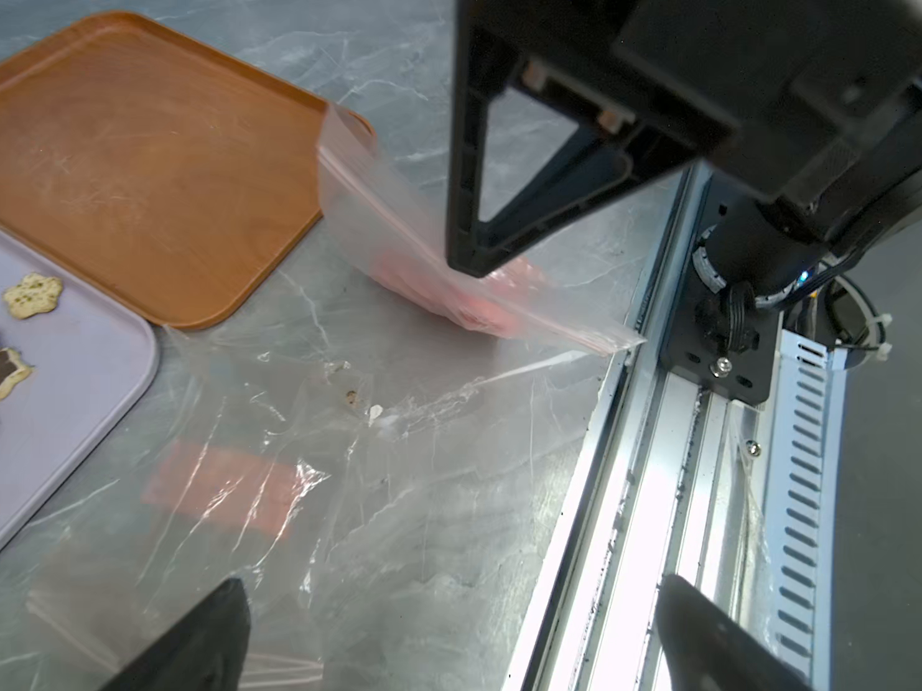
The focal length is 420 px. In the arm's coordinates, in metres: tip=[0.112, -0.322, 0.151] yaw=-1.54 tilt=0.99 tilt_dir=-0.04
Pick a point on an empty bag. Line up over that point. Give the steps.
Empty bag: at (270, 473)
Where the gripper would land: (429, 609)
Offset right in the picture ~ -0.091 m
Offset up in the picture ~ 0.063 m
Picture right, in the arm's axes = (cos(yaw), sin(yaw)) = (cos(-1.54), sin(-1.54)) = (0.031, -1.000)
Picture up, in the arm's axes = (-sin(yaw), cos(yaw)) = (1.000, 0.031)
Move = offset right * picture right + offset up * picture up = -0.091 * (0.031, -1.000) + 0.063 * (1.000, 0.031) = (0.060, 0.093) m
Target = tip + move = (0.112, -0.322) + (0.060, 0.093) = (0.172, -0.229) m
Length of the move = sqrt(0.060**2 + 0.093**2) = 0.111 m
Already lined up (within 0.02 m)? 0.111 >= 0.02, so no
